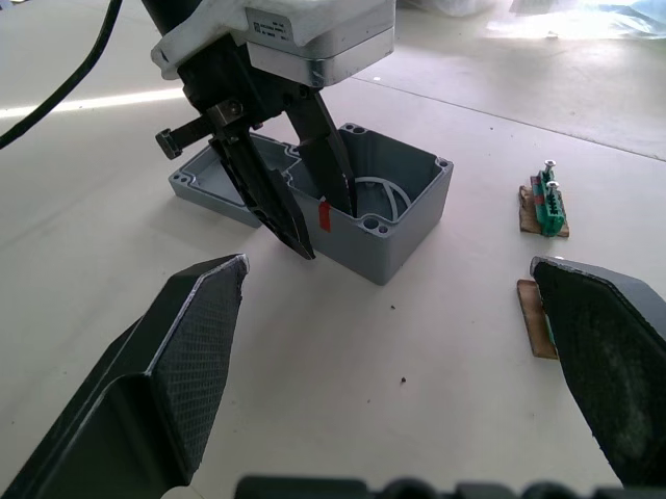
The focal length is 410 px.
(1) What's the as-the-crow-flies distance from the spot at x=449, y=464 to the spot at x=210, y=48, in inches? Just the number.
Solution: 7.5
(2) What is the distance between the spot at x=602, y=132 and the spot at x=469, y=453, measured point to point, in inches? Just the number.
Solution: 10.7
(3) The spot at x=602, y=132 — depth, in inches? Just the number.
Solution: 12.1
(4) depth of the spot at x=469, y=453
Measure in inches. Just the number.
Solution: 6.4
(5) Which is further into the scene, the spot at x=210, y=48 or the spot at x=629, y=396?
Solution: spot at x=210, y=48
